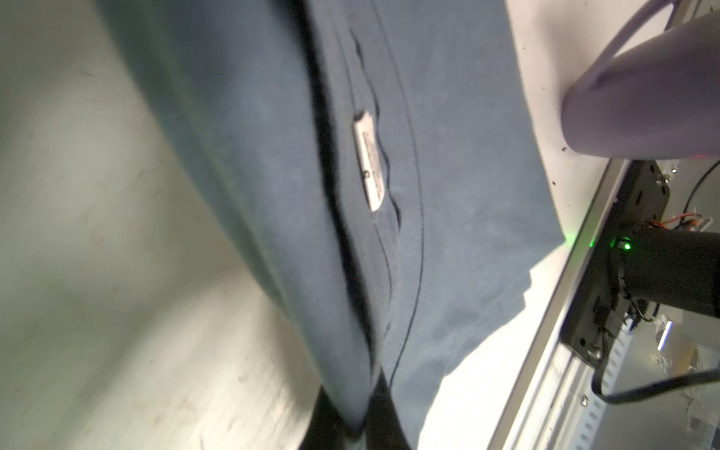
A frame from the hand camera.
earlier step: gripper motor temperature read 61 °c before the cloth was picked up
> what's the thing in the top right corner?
it's a purple mug.
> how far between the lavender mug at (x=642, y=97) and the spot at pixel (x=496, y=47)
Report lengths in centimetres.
10 cm
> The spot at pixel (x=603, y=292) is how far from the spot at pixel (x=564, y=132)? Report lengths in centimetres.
15 cm
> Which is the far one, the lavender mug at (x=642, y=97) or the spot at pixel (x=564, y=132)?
The spot at pixel (x=564, y=132)
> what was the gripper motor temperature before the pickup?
it was 61 °c.
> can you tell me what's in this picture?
a gripper is holding up a piece of grey-blue fabric with a small pale tag over a white surface, with a purple mug and some black hardware with wires off to the right.
